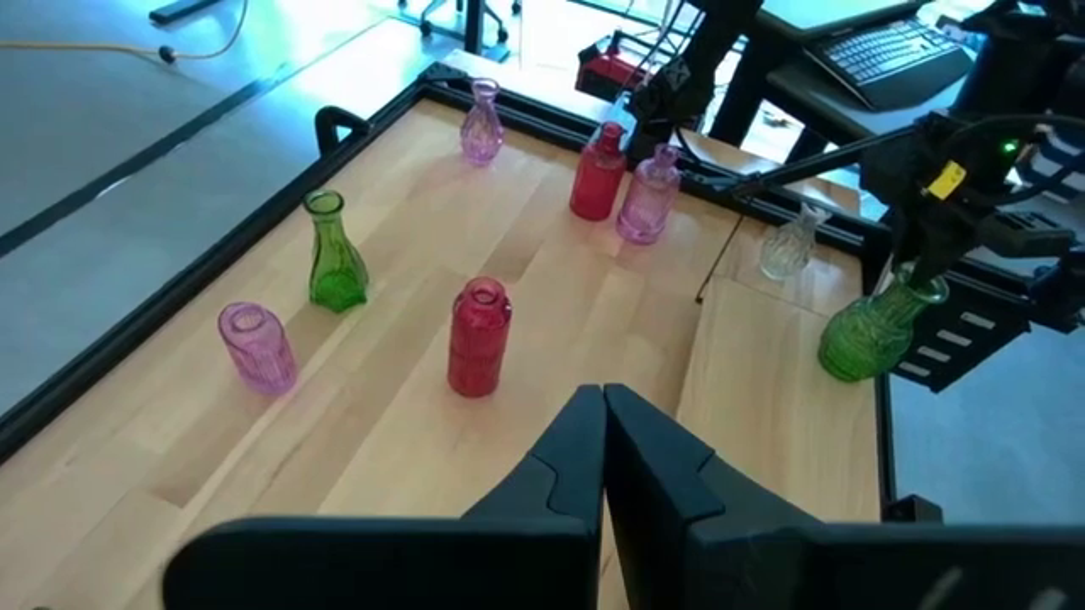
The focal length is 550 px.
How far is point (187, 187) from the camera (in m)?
1.83
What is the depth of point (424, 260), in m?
0.65
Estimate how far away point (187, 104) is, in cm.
209.8
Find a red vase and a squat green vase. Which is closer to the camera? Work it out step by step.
Red vase: pixel (480, 307), depth ≈ 46.3 cm
Squat green vase: pixel (868, 331), depth ≈ 54.0 cm
Compare the depths: 46.3 < 54.0
Closer: red vase
